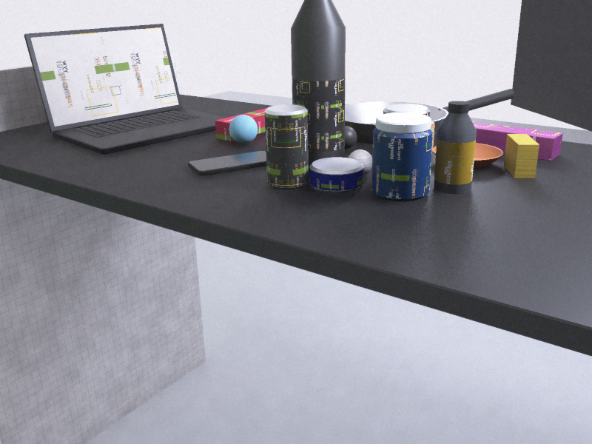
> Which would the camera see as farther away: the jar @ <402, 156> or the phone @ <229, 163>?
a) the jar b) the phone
b)
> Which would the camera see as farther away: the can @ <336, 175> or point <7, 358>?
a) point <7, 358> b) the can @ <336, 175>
a)
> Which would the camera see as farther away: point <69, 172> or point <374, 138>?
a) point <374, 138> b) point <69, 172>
b)
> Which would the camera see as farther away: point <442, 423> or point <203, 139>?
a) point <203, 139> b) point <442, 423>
b)
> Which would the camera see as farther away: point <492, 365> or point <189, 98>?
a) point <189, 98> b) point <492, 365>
b)
